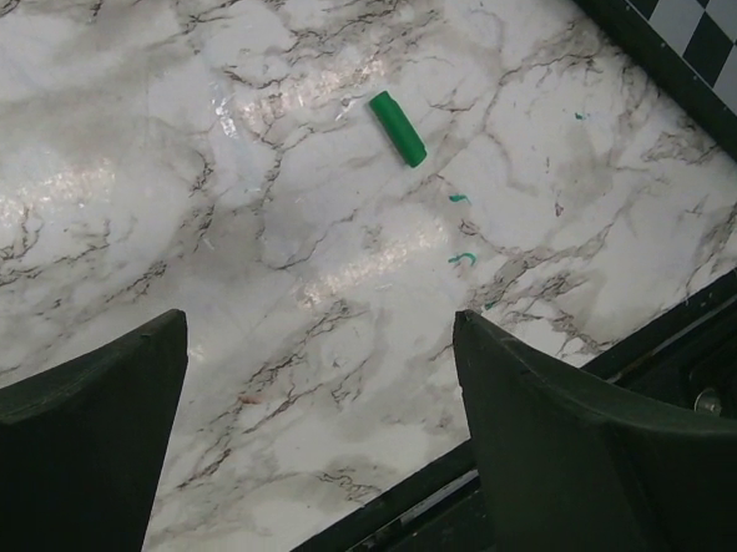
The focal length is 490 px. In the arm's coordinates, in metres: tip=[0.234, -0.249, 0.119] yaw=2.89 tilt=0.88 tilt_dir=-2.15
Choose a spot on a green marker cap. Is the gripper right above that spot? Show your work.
Green marker cap: at (408, 143)
Spot straight below the gripper: (254, 285)
Offset right in the picture ≈ 0.081 m
Offset up in the picture ≈ 0.074 m
Picture right, in the arm's axes = (cos(yaw), sin(yaw)) = (cos(2.89), sin(2.89)) = (-0.969, 0.249)
Picture up, in the arm's axes = (-sin(yaw), cos(yaw)) = (-0.249, -0.969)
Move = offset right × picture right + offset up × picture up = 0.081 × (-0.969, 0.249) + 0.074 × (-0.249, -0.969) = (-0.097, -0.052) m
Target = tip + move = (0.234, -0.249) + (-0.097, -0.052) = (0.137, -0.301) m
Length of the move = √((-0.097)² + (-0.052)²) = 0.110 m
Lined up (within 0.02 m)? 0.110 ≥ 0.02, so no
